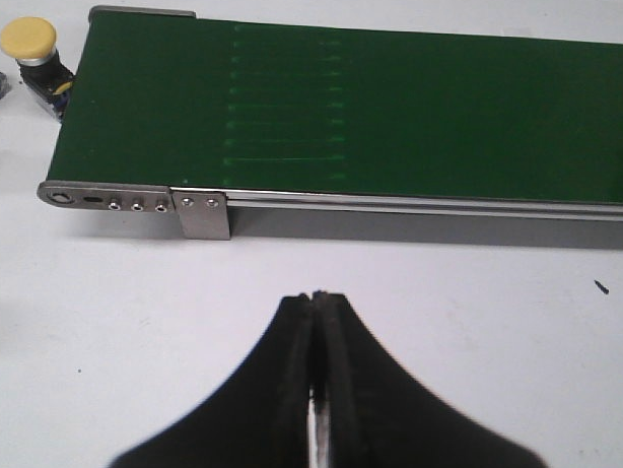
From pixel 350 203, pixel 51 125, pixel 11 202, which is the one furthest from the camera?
pixel 51 125

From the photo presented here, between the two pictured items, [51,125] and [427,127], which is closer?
[427,127]

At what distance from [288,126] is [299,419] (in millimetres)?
284

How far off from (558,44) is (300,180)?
24.5 centimetres

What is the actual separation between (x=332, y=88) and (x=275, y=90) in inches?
1.62

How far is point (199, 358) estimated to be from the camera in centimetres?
33.8

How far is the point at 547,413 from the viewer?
0.34 metres

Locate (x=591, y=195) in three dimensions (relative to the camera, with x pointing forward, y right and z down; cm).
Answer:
(33.5, 18.7, -2.6)

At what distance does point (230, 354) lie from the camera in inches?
13.44

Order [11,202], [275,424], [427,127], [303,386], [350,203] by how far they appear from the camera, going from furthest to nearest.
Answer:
[11,202] → [427,127] → [350,203] → [303,386] → [275,424]

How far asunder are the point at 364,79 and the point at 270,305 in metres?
0.18

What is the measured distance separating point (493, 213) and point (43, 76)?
1.115 ft

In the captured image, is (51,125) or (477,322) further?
(51,125)

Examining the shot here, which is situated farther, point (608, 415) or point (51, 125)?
point (51, 125)

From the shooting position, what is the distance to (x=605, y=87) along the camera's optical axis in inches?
14.88

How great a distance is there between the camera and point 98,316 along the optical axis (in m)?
0.34

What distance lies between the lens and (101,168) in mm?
314

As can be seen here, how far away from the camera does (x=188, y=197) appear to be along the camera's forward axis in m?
0.32

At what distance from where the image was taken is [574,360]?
358 millimetres

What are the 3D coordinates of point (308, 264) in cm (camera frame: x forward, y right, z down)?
(37.4, -0.2, 2.3)

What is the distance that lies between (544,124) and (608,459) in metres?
0.23

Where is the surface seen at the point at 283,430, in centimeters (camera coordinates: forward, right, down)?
(6.3, -0.3, 2.4)

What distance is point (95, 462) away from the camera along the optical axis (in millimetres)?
308
